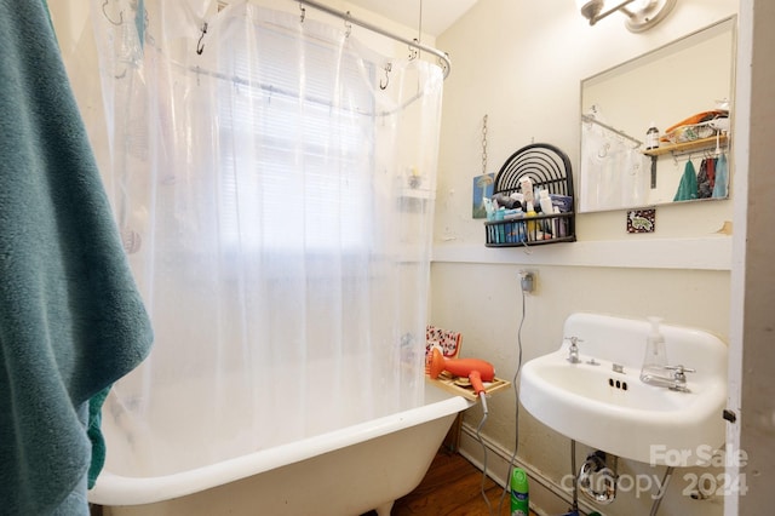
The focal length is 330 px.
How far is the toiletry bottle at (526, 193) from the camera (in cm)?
136.6
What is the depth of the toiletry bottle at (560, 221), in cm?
129.1
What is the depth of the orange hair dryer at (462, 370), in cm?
148.5
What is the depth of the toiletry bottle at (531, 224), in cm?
135.0
